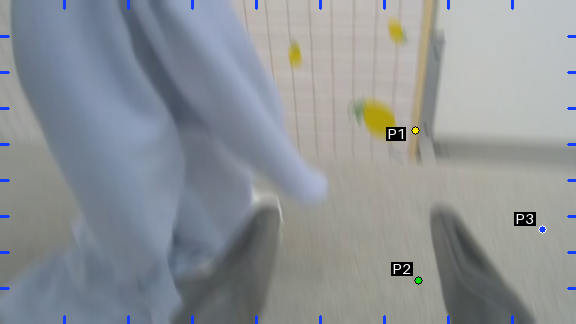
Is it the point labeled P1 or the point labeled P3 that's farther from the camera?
The point labeled P1.
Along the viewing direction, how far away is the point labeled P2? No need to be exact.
0.28 meters.
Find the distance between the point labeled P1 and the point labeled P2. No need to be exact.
0.70 meters.
